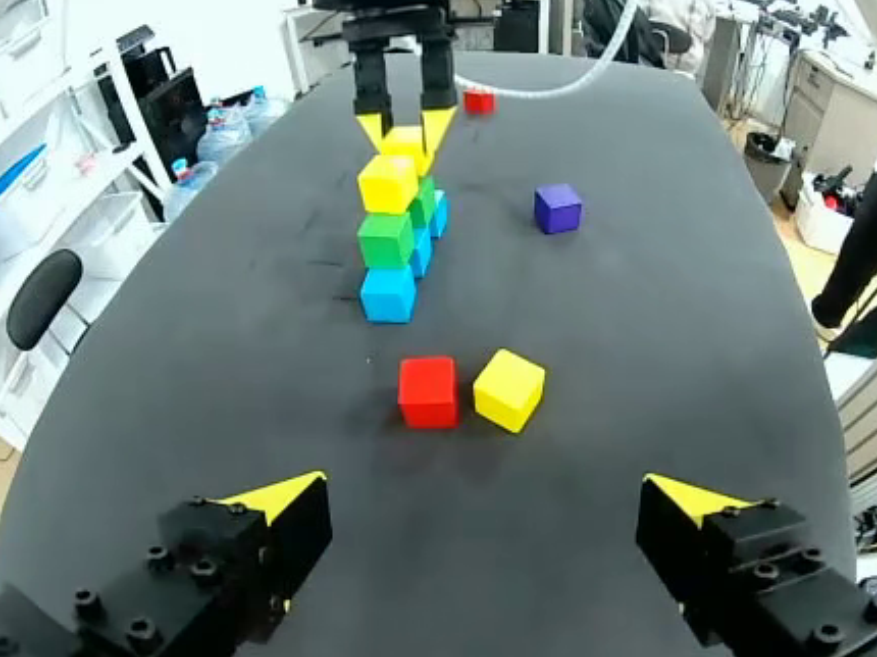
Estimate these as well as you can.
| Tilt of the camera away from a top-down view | 39° |
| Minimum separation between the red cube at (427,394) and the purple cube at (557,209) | 15.9 cm |
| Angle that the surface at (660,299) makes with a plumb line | 90° |
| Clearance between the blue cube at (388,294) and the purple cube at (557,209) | 12.3 cm |
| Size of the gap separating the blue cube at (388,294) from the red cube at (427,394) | 5.2 cm |
